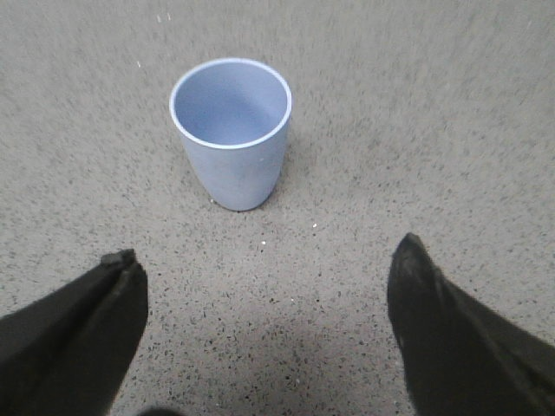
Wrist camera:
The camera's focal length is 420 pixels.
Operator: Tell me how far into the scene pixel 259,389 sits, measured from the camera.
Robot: 28.1 cm
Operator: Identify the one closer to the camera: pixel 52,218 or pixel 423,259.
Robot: Pixel 423,259
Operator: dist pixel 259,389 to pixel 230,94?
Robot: 20.7 cm
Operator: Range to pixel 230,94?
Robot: 31.8 cm
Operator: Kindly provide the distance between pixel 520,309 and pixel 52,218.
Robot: 36.5 cm
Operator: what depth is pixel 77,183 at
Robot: 36.5 cm
